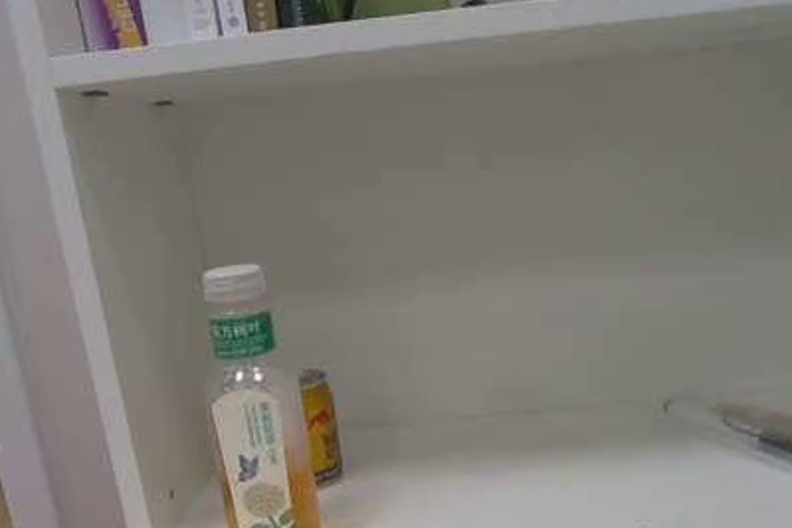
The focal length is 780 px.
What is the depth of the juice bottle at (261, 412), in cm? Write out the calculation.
Real span ≈ 5.9 cm
Edge pixels: (210, 421), (299, 406)
Span in the image = √((299 − 210)² + (421 − 406)²) = 90 px
Depth = focal length × real span ÷ span in the image = 780 × 5.9 ÷ 90 = 51.1 cm
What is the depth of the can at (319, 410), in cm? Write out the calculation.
Real span ≈ 9.3 cm
Edge pixels: (313, 371), (330, 481)
Span in the image = √((330 − 313)² + (481 − 371)²) = 111 px
Depth = focal length × real span ÷ span in the image = 780 × 9.3 ÷ 111 = 65.4 cm
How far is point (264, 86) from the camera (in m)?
0.61
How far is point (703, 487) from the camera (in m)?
0.59
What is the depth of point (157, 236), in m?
0.63
